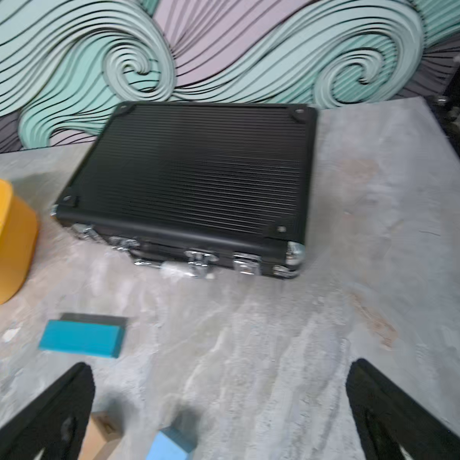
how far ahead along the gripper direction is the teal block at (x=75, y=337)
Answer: Estimated 5.3 inches.
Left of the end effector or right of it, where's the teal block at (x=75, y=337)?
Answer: Looks like left.
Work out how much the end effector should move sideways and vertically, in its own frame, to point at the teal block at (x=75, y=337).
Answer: It's 5.8 inches to the left and 5.3 inches down in the gripper's frame.
